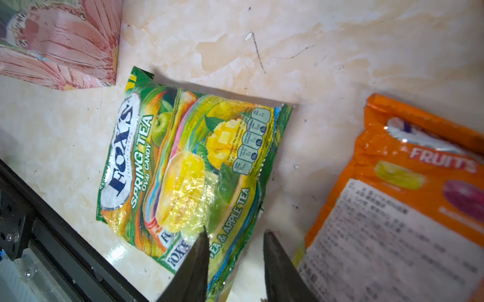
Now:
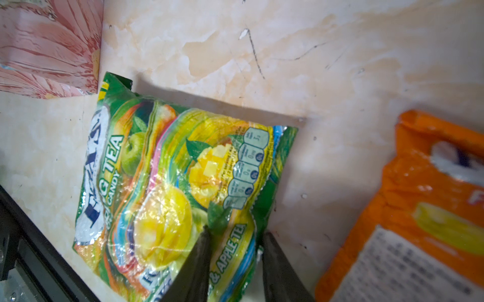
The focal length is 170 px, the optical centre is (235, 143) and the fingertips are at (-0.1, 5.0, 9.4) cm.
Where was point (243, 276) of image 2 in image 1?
[245, 230]
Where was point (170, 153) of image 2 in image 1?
[192, 127]
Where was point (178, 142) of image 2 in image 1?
[198, 118]
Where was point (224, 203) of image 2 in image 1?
[233, 165]
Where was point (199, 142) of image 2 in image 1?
[215, 118]
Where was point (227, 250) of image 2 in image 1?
[233, 216]
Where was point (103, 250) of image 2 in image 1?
[136, 208]
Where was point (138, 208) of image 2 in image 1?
[164, 172]
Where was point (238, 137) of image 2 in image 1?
[247, 113]
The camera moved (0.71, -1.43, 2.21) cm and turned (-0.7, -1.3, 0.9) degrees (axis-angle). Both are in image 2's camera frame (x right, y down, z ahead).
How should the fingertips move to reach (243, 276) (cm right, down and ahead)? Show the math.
Same point in image 1: (245, 230)
Lens distortion: small
Without the rotation = (245, 230) rotated by (0.7, 1.3, -0.9) degrees = (250, 227)
Disparity in y = 227 - 276 = -49 px
Pixels from centre = 227 - 143 = 84 px
Depth = (focal length * move down - pixels from centre * move ahead) / disparity = (170 * (-1.43) - 84 * 2.21) / (-49) = (-243.1 - 185.64) / (-49) = -428.74 / (-49) = 8.7 cm
Right of the camera ≈ 0.4 cm
Down from the camera ≈ 6.5 cm
From the fingertips = (right, down, depth) - fingertips = (0.4, 6.5, 8.7) - (-0.1, 5.0, 9.4) = (0.5, 1.5, -0.7) cm
Between the fingers? yes
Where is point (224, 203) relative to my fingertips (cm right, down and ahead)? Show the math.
Same point in image 1: (233, 165)
Lens distortion: small
Without the rotation = (233, 165) rotated by (0.7, 1.3, -0.9) degrees = (237, 163)
Disparity in y = 163 - 203 = -40 px
Pixels from centre = 163 - 143 = 20 px
Depth = (focal length * move down - pixels from centre * move ahead) / disparity = (170 * (-1.43) - 20 * 2.21) / (-40) = (-243.1 - 44.2) / (-40) = -287.3 / (-40) = 7.2 cm
Right of the camera = (x - centre x) * depth / focal length = (224 - 235) * 7.2 / 170 = -0.5 cm
Down from the camera = (y - centre y) * depth / focal length = (203 - 143) * 7.2 / 170 = 2.5 cm
From the fingertips = (right, down, depth) - fingertips = (-0.5, 2.5, 7.2) - (-0.1, 5.0, 9.4) = (-0.4, -2.5, -2.2) cm
Between the fingers? no
